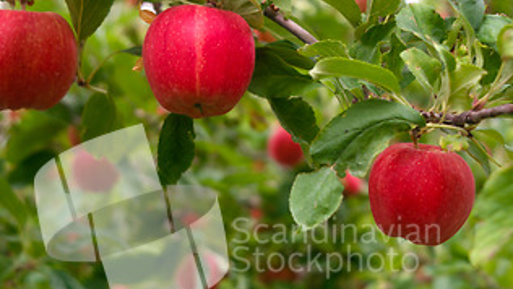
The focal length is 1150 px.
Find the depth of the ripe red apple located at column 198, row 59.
The ripe red apple located at column 198, row 59 has a depth from the camera of 76.9 cm.

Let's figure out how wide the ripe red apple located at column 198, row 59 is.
The ripe red apple located at column 198, row 59 has a width of 7.6 cm.

